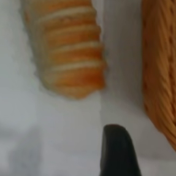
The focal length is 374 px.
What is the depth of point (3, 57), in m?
0.34
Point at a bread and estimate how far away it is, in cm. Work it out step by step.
Location: (62, 16)
Edges: (25, 25), (94, 9)
Size in pixels = √((94 − 25)² + (25 − 9)²) = 71 px
Actual size ≈ 6.5 cm
Distance = focal length × actual size ÷ size in pixels = 374 × 6.5 ÷ 71 = 34.2 cm
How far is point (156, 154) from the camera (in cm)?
35.7
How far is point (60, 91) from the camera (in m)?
0.32
